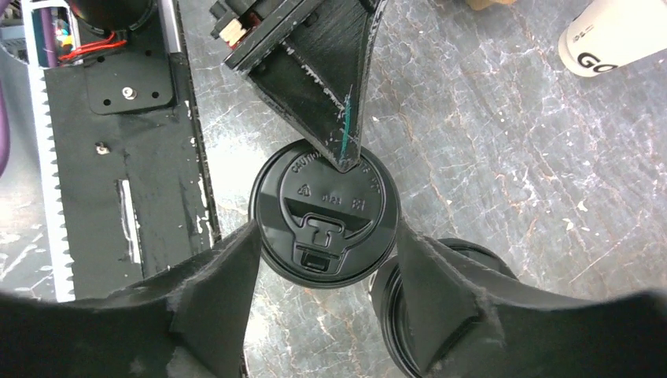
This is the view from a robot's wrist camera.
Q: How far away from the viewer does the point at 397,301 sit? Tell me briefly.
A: The point at 397,301 appears at a camera distance of 19.8 cm.
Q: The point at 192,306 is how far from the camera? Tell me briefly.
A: The camera sees the point at 192,306 at a depth of 7.1 cm.
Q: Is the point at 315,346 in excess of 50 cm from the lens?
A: no
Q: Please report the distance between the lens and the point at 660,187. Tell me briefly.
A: The camera sees the point at 660,187 at a depth of 35.6 cm.
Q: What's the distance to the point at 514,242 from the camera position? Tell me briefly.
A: Seen from the camera, the point at 514,242 lies at a depth of 32.9 cm.
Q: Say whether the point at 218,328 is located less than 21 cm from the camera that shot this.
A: yes
